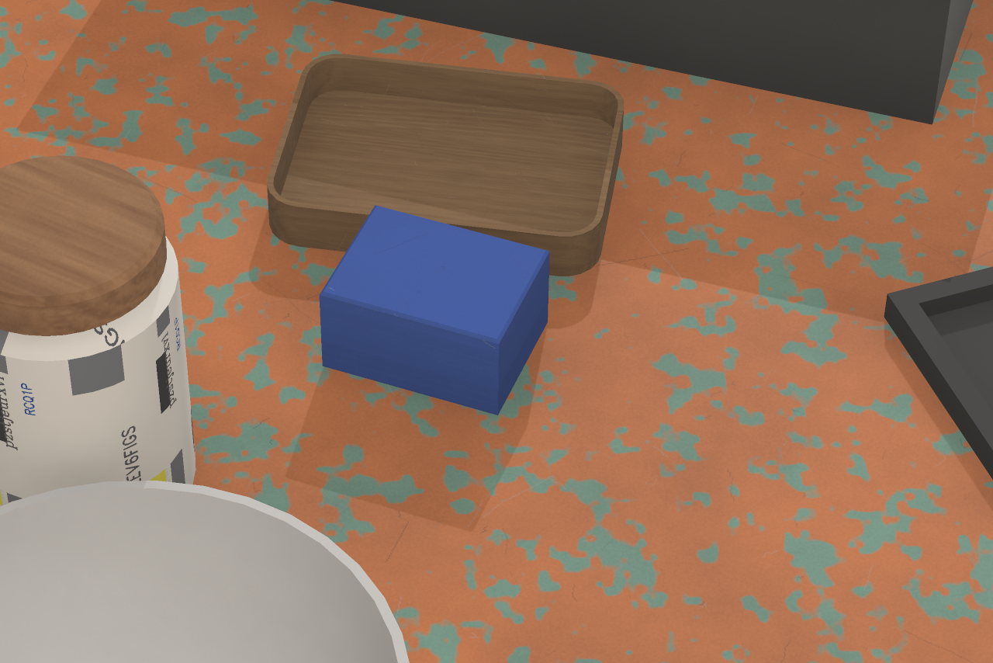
Question: Between the jar at pixel (88,331) and the tray at pixel (448,154), what's closest to the camera? Return JSON.
Answer: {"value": "jar"}

Question: How far from the camera would you say the block at pixel (434,309) is in cm? No need to be exact. Return JSON.
Answer: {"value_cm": 89}

Question: Checking: how far is the surface at (523,501) from my camera right now in cm? No need to be exact. Return JSON.
Answer: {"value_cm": 88}

